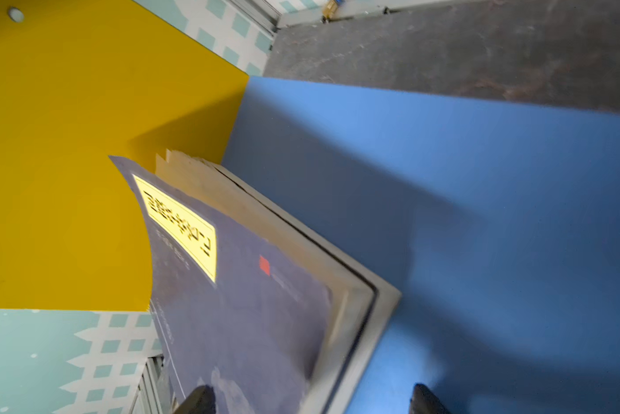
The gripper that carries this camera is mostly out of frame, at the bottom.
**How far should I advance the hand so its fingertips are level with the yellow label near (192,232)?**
8.2 cm

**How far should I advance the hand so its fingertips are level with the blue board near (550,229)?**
1.2 cm

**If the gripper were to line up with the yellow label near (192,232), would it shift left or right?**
left

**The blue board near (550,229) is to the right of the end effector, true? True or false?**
true

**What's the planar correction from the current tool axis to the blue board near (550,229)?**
6.7 cm to the right, 5.3 cm up

